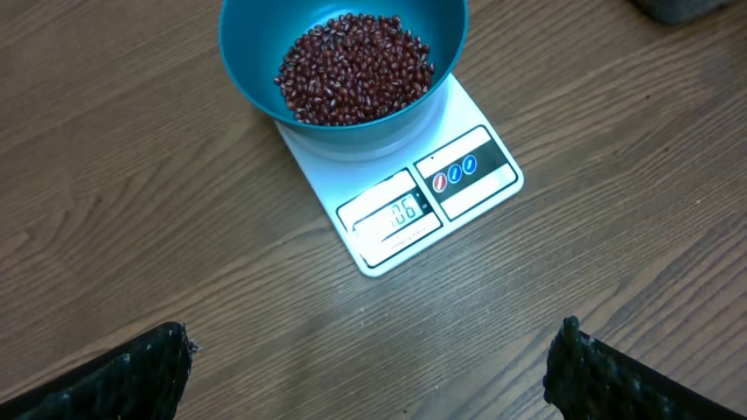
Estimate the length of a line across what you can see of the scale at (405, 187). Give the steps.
Actual size ≈ 15.2 cm
Edge pixels: (322, 204), (480, 111)
Apparent size = sqrt((480 - 322)^2 + (204 - 111)^2) = 183 px
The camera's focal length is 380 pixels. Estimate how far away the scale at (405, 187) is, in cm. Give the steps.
Distance = focal length * actual size / apparent size = 380 * 15.2 / 183 = 31.6 cm
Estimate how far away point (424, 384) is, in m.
0.286
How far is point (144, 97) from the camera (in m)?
0.369
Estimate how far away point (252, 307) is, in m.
0.309
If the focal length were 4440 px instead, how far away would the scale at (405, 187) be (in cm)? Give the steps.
Distance = focal length * actual size / apparent size = 4440 * 15.2 / 183 = 368.8 cm
